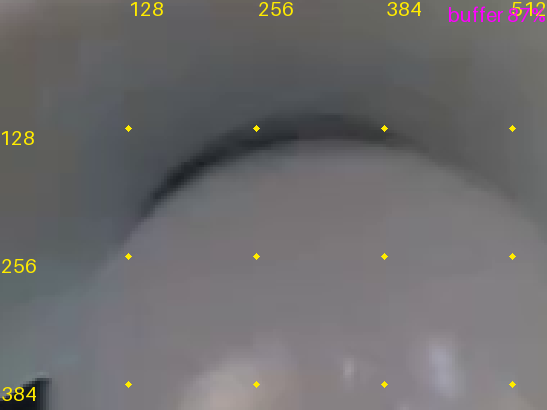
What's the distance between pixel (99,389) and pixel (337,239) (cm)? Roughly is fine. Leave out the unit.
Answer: 3
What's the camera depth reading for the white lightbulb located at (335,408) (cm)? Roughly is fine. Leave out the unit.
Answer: 9
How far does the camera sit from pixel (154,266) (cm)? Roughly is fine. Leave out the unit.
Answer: 9
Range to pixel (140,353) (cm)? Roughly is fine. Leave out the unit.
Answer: 9
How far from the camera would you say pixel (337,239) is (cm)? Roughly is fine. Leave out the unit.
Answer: 9
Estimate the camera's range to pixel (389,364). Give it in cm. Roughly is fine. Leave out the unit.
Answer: 9
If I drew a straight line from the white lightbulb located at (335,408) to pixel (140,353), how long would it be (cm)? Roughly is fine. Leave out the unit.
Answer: 2
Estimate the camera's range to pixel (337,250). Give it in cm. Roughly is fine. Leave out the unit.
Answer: 9
